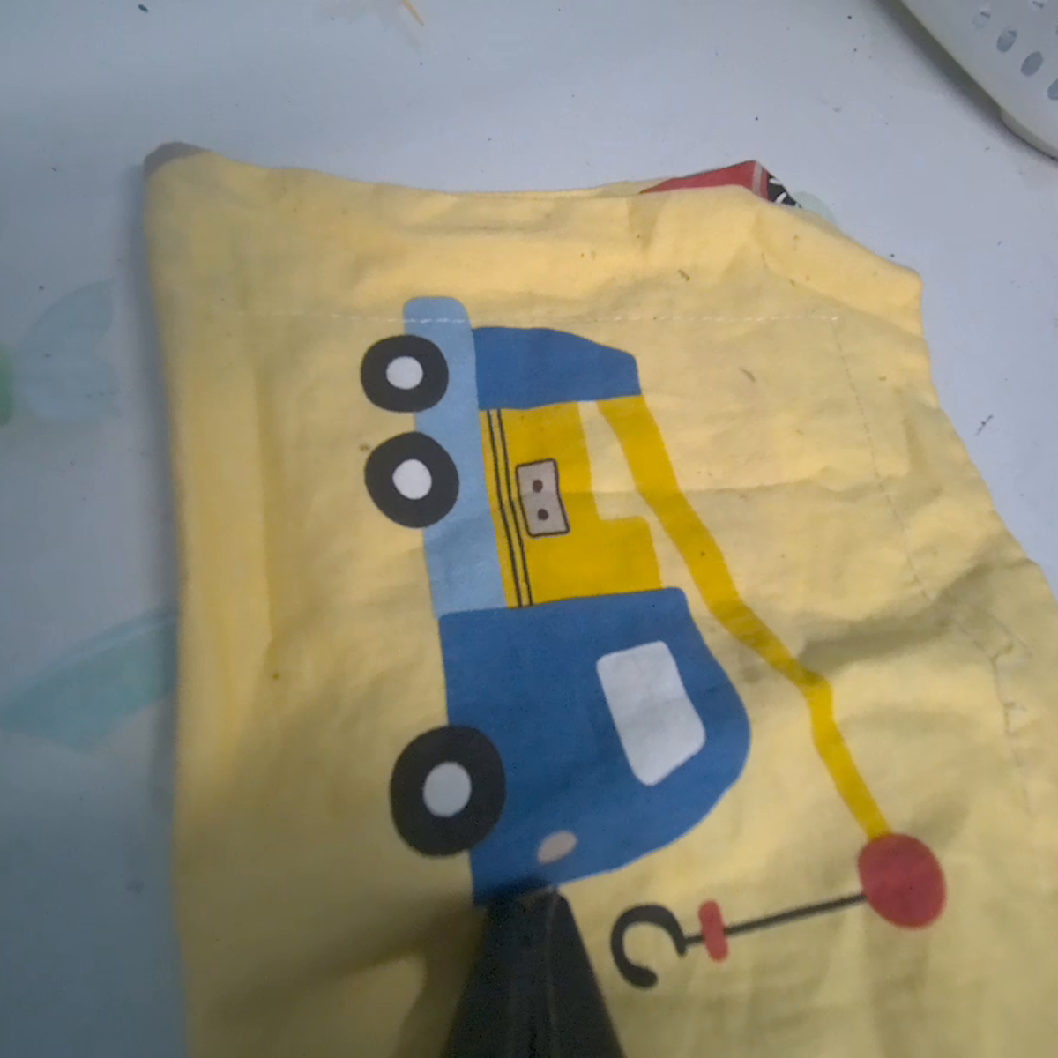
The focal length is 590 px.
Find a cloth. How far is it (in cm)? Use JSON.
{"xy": [625, 626], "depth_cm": 11.1}
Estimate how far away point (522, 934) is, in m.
0.08
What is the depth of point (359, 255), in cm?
12.7
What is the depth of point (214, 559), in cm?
10.4
